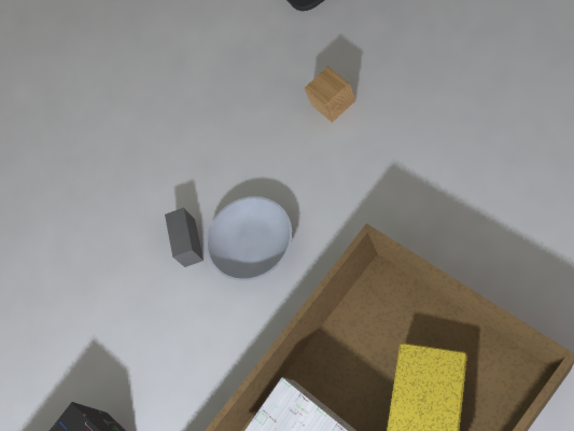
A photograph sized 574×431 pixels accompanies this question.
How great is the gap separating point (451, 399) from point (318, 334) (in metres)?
0.181

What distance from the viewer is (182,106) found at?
1051mm

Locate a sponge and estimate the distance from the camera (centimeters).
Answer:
(427, 401), 74.2 centimeters

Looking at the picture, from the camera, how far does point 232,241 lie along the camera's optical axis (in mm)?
930

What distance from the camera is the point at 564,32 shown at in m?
0.927

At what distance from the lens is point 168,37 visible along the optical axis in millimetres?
1115

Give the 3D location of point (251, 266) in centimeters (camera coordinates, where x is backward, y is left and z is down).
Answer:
(-90.7, 4.6, 6.7)

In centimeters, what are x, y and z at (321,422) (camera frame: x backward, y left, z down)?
(-73.2, -3.6, 21.9)

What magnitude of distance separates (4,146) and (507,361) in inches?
32.54

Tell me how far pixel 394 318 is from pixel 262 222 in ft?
0.721

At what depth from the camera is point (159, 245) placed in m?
0.964

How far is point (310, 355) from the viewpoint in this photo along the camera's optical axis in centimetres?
84.0

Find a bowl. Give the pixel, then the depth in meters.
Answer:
(249, 238), 0.925 meters

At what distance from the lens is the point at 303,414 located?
0.741m

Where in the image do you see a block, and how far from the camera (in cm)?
(330, 94), 93.4 cm

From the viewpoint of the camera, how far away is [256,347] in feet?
2.839
